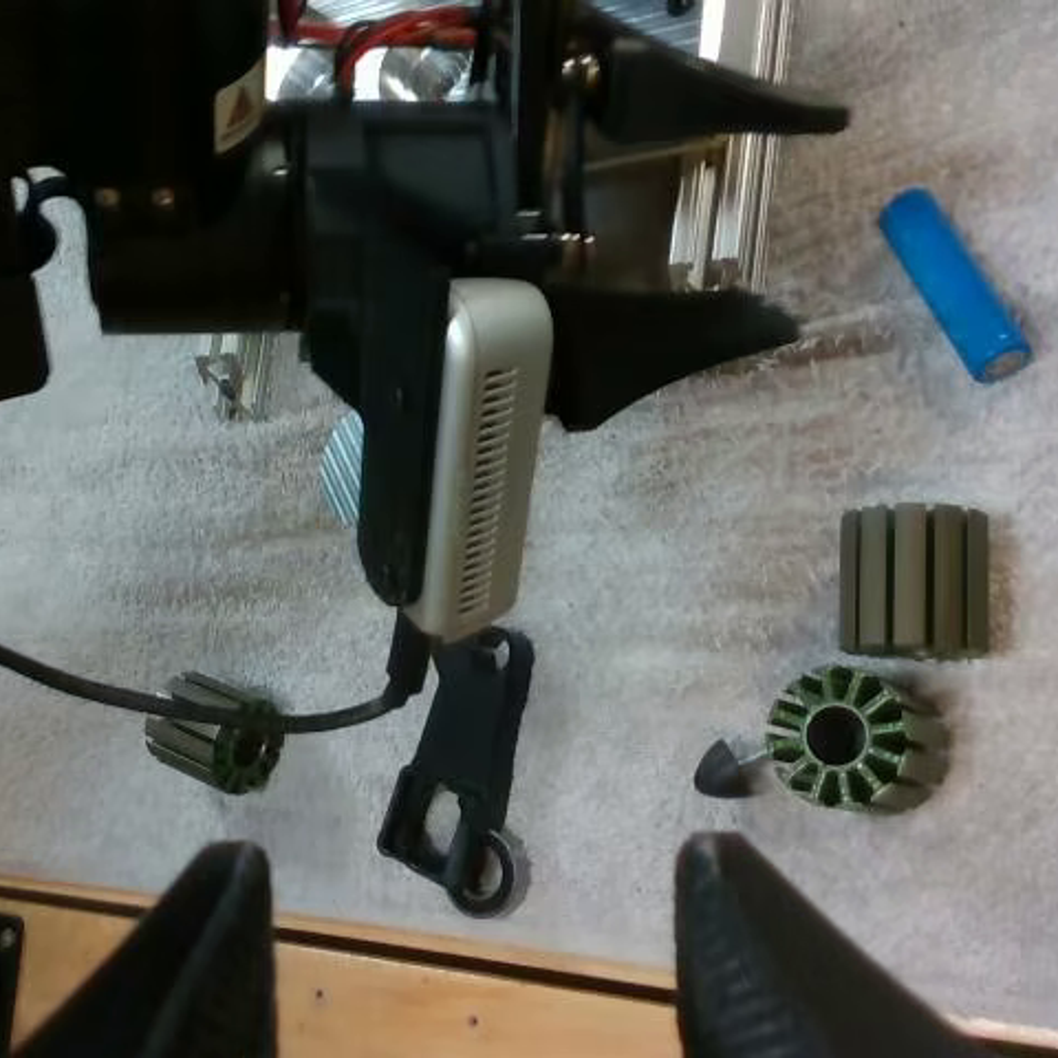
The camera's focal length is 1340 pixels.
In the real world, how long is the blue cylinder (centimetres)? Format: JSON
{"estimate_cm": 6.6}
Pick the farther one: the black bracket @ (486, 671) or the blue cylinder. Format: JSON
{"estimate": "black bracket"}
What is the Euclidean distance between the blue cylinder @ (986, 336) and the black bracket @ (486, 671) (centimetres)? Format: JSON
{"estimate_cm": 19.6}
